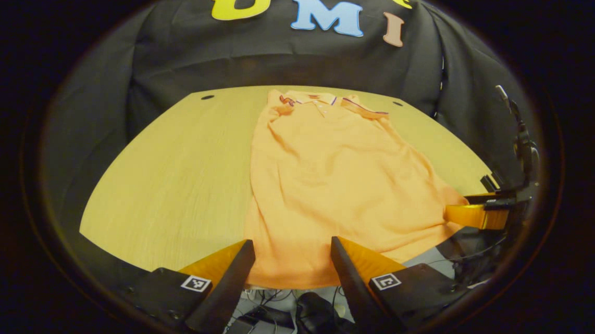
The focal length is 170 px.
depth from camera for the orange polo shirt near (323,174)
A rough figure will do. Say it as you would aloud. twenty-five centimetres
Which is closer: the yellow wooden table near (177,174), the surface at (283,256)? the surface at (283,256)
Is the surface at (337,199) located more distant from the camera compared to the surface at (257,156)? no
